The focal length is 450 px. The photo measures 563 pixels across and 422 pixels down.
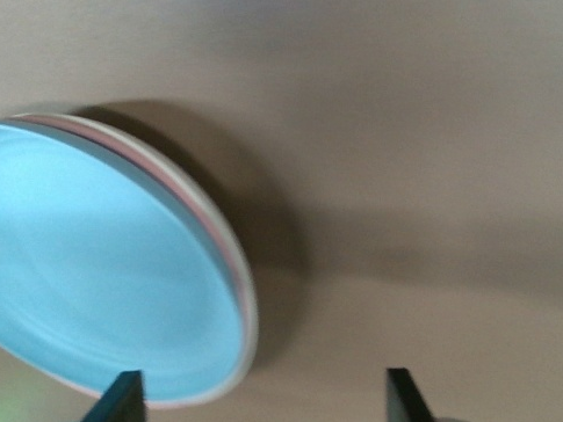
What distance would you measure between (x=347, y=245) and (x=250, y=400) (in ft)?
0.514

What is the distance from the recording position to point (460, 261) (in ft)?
0.691

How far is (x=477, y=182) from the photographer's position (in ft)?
0.626

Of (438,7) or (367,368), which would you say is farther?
(367,368)

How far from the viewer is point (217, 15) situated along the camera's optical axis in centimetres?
19.8

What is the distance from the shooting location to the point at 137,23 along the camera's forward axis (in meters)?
0.214

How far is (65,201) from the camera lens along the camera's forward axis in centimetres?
26.0

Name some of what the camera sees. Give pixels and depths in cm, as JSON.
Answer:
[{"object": "blue plate", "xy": [62, 260], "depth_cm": 28.5}, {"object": "beige plate", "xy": [252, 325], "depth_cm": 23.3}]

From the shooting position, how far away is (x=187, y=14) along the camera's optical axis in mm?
203

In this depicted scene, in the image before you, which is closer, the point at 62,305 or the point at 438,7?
the point at 438,7

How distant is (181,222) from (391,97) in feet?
0.349

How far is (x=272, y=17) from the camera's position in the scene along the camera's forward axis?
19.0 cm

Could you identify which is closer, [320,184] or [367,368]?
[320,184]

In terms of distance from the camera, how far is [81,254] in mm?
277

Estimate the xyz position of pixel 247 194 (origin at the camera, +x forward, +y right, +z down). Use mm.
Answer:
(236, -17, -9)

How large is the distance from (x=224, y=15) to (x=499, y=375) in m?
0.225

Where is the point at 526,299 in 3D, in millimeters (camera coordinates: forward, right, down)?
(207, 116, 42)

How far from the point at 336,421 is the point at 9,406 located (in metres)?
0.337
